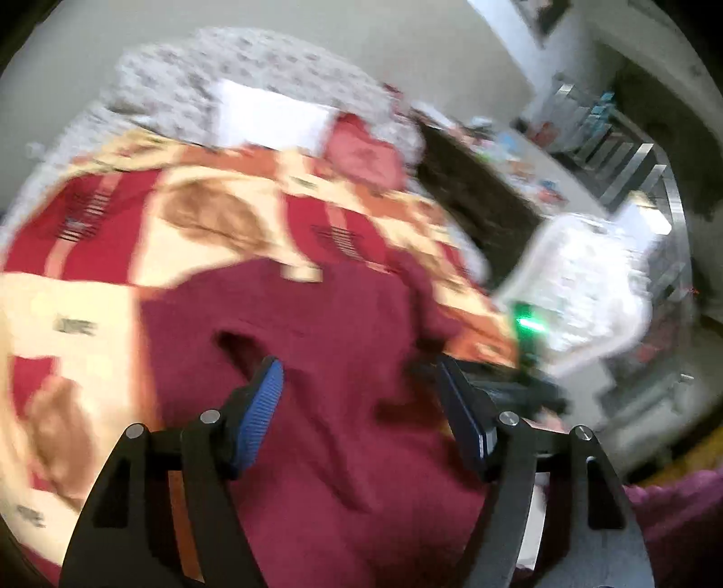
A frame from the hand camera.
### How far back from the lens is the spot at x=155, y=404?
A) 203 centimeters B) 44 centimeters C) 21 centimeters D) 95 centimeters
C

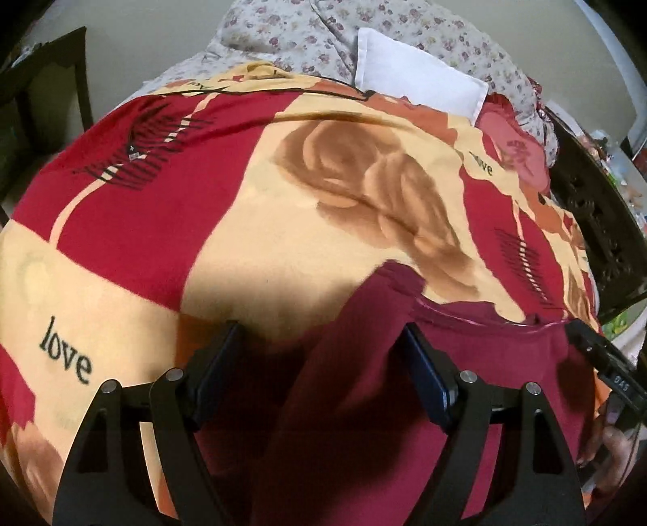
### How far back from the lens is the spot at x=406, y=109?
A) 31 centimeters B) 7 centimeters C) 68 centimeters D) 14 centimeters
A

